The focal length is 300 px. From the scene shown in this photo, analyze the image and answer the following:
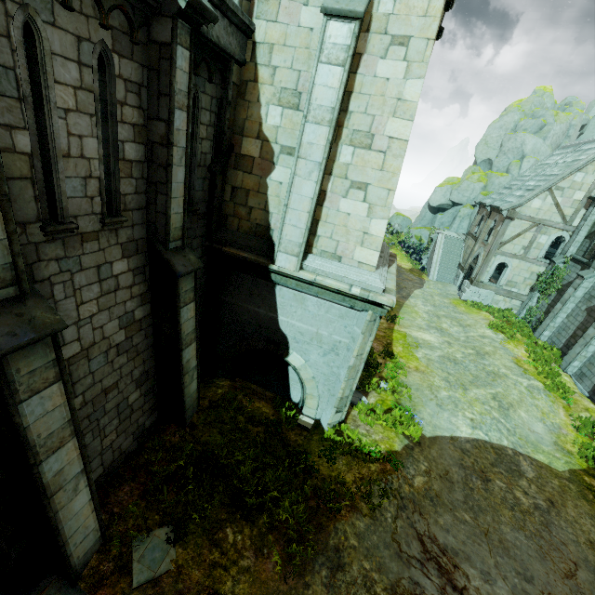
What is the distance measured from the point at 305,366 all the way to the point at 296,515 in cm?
370

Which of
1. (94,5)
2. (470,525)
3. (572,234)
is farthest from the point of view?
(572,234)

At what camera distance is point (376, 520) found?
295 inches

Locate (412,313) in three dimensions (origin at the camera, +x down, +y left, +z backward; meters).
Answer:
(1.11, -7.83, -20.30)

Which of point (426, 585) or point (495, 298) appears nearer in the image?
point (426, 585)

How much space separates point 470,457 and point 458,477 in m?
1.11

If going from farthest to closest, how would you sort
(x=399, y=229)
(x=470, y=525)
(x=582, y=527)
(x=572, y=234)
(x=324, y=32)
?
1. (x=399, y=229)
2. (x=572, y=234)
3. (x=582, y=527)
4. (x=470, y=525)
5. (x=324, y=32)

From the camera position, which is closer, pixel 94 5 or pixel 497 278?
pixel 94 5

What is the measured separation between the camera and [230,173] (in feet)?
26.5

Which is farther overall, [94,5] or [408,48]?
[408,48]

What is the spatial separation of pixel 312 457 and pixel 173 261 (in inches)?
258

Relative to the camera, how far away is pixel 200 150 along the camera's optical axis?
700 centimetres

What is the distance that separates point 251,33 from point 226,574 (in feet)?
38.7

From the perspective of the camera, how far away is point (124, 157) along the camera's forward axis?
5160 mm

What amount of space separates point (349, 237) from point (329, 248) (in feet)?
1.92

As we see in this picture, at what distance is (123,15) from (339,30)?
13.2 ft

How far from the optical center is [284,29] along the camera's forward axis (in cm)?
676

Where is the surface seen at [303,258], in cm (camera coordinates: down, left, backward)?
(-103, -16, -794)

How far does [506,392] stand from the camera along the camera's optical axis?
13.6 m

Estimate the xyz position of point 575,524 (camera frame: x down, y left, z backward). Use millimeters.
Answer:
(6733, -8248, -8812)

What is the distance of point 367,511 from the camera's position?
760 centimetres

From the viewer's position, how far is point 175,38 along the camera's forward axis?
480 centimetres

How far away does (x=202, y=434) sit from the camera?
8133 millimetres
